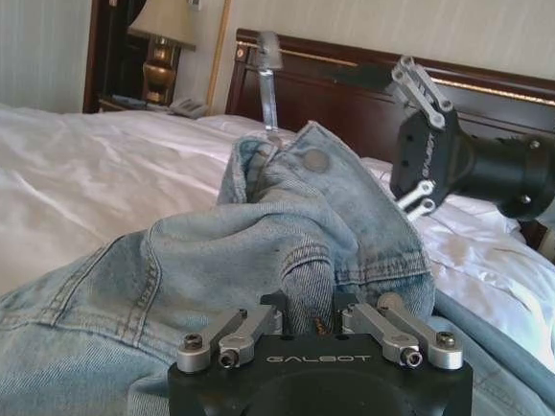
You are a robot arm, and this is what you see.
Q: What depth would a depth sensor at the camera report for the headboard near [517, 91]? No need to be exact.
A: ~5 ft
Q: Hey, which is nearer the camera, the point at [129, 128] or the point at [58, 64]?
A: the point at [129, 128]
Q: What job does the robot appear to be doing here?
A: Handling or folding a garment
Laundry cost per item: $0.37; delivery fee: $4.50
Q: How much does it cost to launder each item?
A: $0.37 per item
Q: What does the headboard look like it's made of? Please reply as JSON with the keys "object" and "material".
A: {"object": "headboard", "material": "wood"}
Q: I'm wondering how far the headboard near [517, 91] is from the point at [346, 28]. No need to be exact.
A: ~3 ft
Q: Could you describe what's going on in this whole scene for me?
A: A black gripper marked GALBOT is holding a light blue denim garment over a bed with white bedding, and a second robotic gripper reaches in from the right. Behind the bed are a dark wooden headboard, a lamp and a telephone. The room looks like a hotel room or bedroom.
